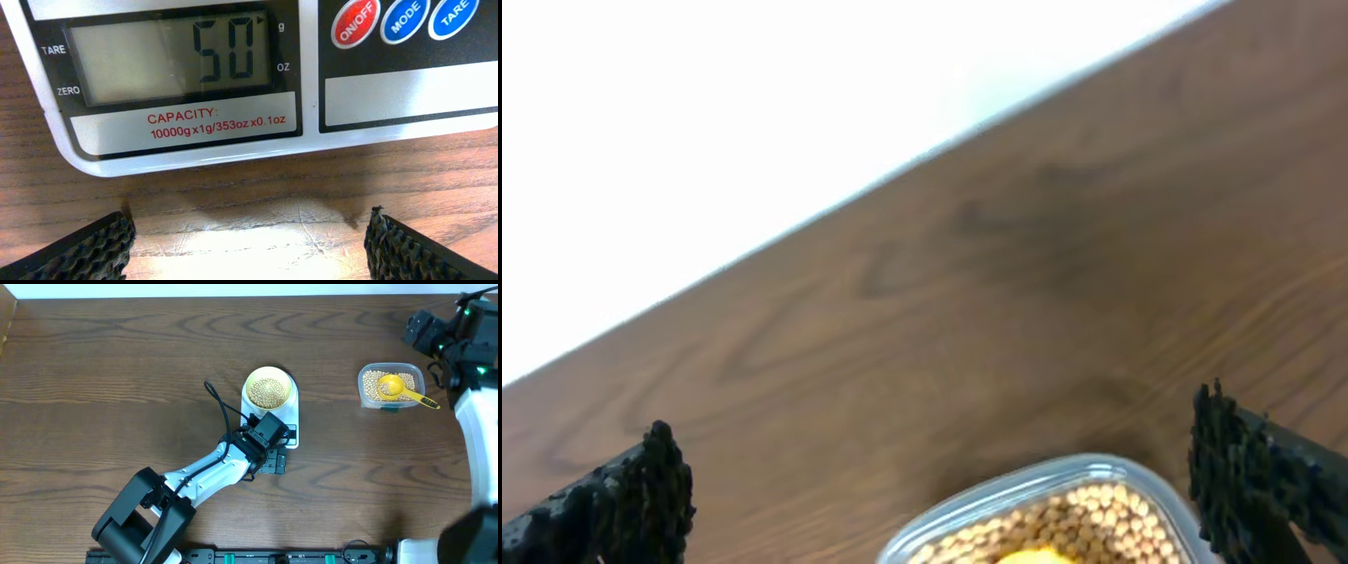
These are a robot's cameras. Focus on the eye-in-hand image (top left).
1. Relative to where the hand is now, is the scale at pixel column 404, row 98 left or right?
Right.
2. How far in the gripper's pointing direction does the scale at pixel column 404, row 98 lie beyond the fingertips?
Approximately 0.7 centimeters.
